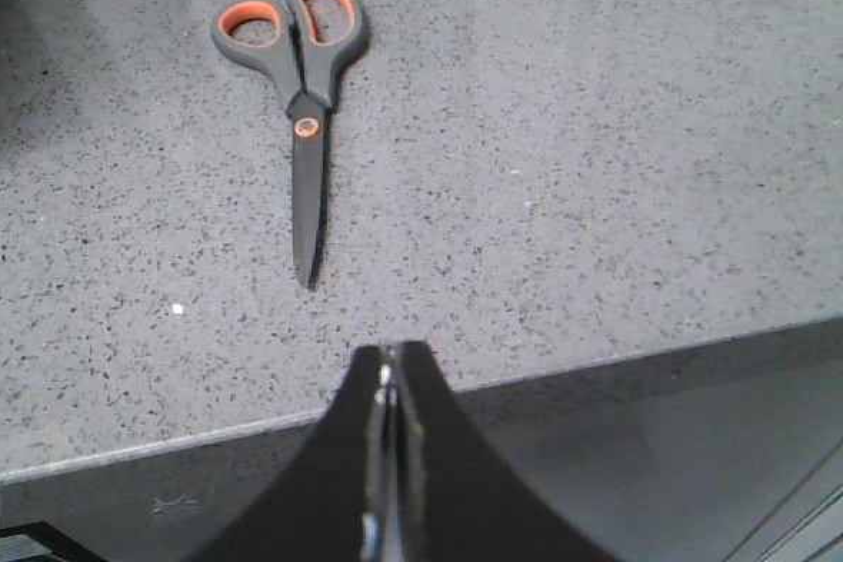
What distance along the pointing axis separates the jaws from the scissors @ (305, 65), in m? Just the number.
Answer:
0.241
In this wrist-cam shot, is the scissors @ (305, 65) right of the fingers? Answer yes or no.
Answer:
No
